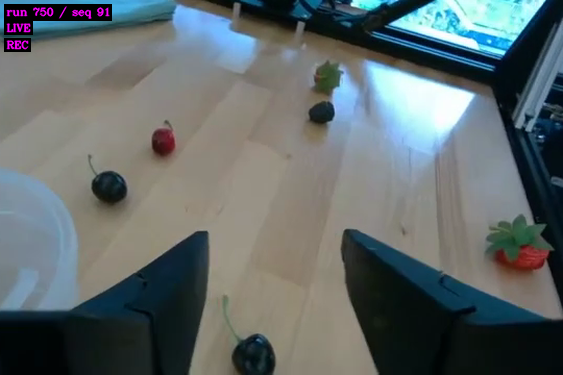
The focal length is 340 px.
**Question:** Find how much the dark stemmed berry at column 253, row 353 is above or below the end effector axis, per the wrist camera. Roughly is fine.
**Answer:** 9 centimetres down

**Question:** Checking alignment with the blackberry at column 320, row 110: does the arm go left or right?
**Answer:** right

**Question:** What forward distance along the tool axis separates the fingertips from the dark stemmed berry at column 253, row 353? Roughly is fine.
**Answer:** 5 centimetres

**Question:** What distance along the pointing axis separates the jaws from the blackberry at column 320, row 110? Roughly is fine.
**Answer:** 27 centimetres

